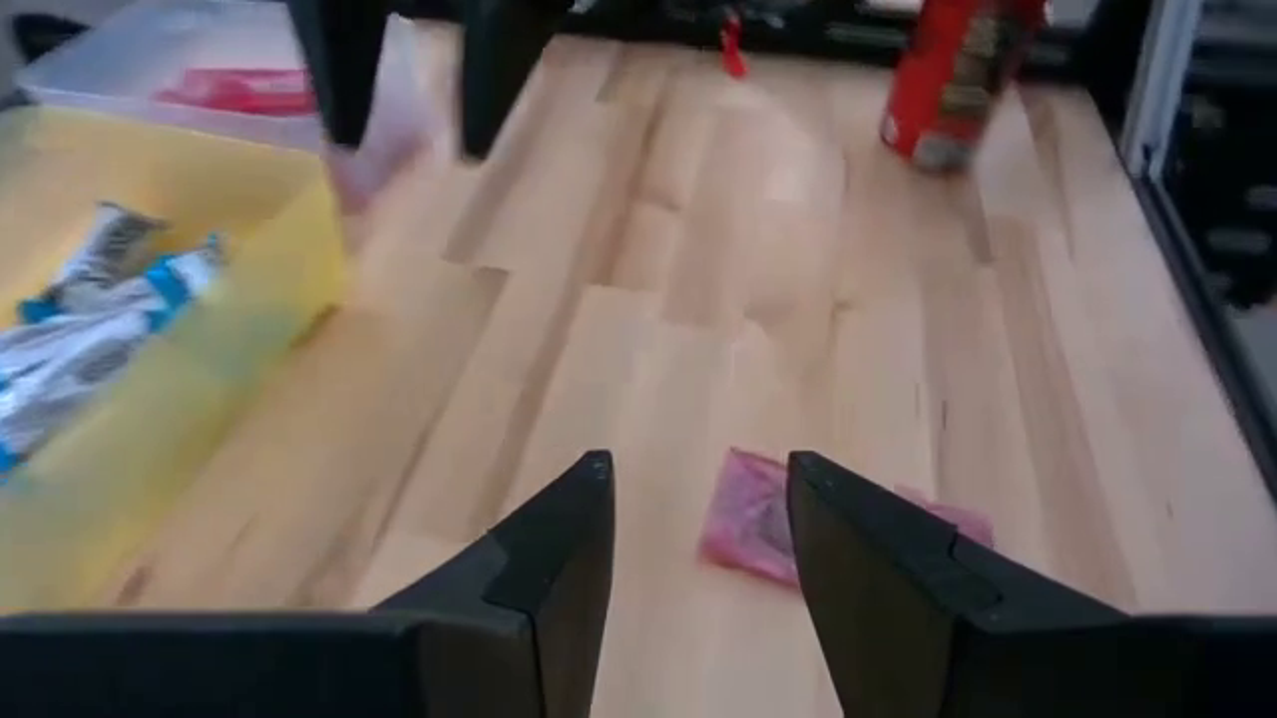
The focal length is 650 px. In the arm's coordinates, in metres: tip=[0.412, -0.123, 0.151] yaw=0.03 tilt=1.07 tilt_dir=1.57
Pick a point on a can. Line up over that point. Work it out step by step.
Can: pixel (972, 32)
Going straight down, the gripper lands at: (650, 708)
Error right in the picture: about 0.168 m
Error up in the picture: about 0.306 m
Picture right, in the arm's axes = (cos(yaw), sin(yaw)) = (cos(0.03), sin(0.03)) = (1.000, 0.030)
Picture up, in the arm's axes = (-sin(yaw), cos(yaw)) = (-0.030, 1.000)
Move = error right * picture right + error up * picture up = 0.168 * (1.000, 0.030) + 0.306 * (-0.030, 1.000) = (0.159, 0.311) m
Goal = tip + move = (0.412, -0.123) + (0.159, 0.311) = (0.571, 0.188) m
Distance to move = sqrt(0.159^2 + 0.311^2) = 0.349 m
Lined up before moving (within 0.02 m)? 0.349 >= 0.02, so no
